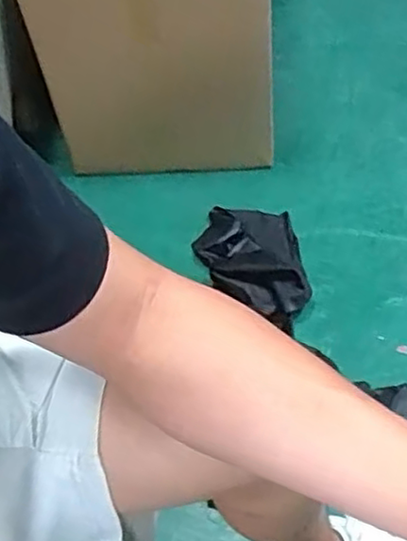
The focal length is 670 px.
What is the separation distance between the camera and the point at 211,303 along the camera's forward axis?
42.1 centimetres

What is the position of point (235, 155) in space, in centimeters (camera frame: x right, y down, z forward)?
(6.5, -21.3, 131.1)

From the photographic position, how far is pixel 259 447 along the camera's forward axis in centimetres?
38.3

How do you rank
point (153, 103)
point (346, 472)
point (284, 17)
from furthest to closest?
point (284, 17) → point (153, 103) → point (346, 472)

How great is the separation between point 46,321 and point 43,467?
0.491ft

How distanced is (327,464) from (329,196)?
98.8cm

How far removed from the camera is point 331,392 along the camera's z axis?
0.373 metres

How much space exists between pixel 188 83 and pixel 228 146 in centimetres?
14.7

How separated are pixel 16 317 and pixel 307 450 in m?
0.176

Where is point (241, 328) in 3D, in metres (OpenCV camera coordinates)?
(0.024, 0.037, 0.407)

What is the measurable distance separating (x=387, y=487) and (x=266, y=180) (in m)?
1.035

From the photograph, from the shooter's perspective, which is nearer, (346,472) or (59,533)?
(346,472)

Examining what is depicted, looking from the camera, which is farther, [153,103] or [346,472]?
[153,103]

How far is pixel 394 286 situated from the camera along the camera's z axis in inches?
44.58

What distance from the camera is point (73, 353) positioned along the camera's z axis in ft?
1.419

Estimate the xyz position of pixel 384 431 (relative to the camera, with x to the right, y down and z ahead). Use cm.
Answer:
(10.1, 9.0, 35.6)

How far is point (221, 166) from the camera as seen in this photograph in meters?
1.334

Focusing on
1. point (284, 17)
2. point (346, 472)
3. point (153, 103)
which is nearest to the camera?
point (346, 472)

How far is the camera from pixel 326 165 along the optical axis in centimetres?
134.0

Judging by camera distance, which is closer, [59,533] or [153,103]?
[59,533]

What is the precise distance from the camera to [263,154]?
52.64 inches

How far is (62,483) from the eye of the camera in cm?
47.2

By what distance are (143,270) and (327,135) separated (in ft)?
3.445
